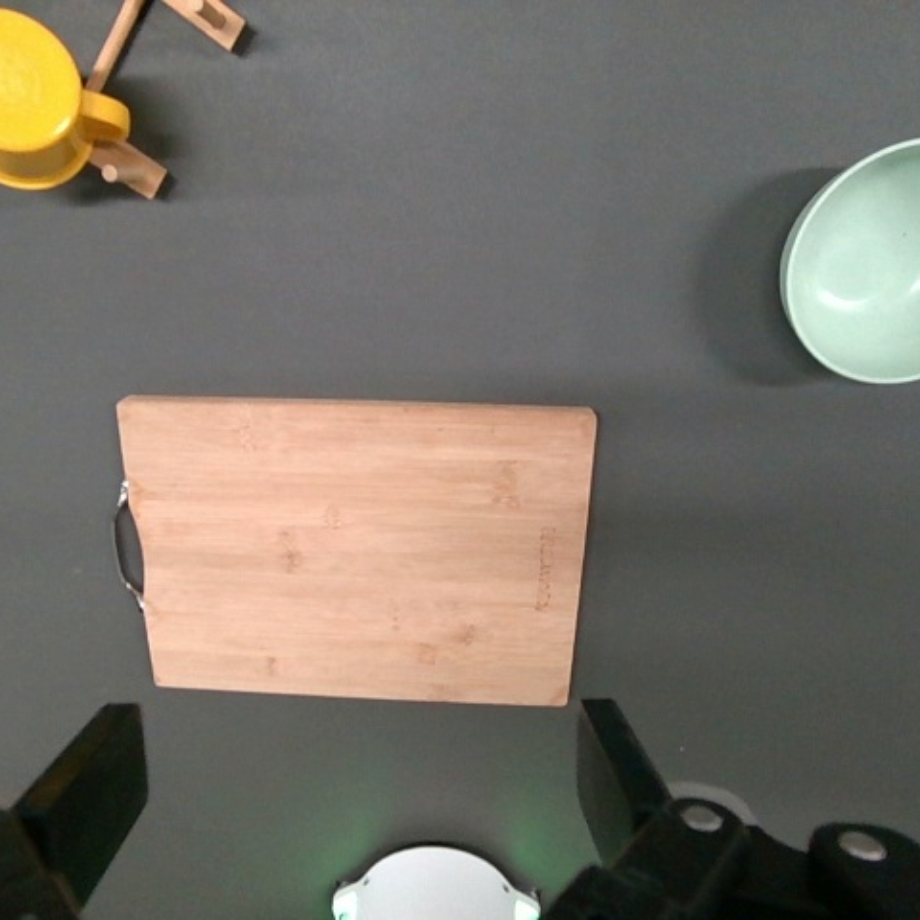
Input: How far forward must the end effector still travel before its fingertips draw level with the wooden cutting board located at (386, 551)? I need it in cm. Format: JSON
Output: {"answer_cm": 37.4}
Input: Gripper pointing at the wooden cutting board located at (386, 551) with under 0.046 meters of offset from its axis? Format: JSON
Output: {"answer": true}
